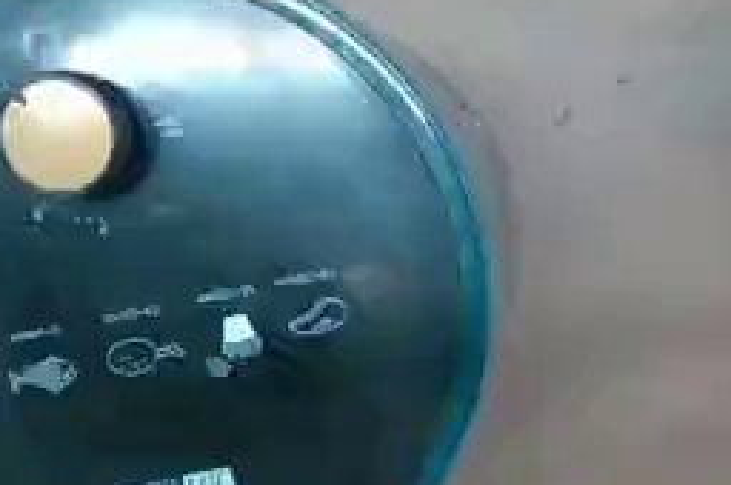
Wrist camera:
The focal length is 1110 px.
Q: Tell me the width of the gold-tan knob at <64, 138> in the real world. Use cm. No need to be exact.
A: Around 3 cm, I'd say.
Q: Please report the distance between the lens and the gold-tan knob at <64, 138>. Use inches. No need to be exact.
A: Estimated at 12 in.
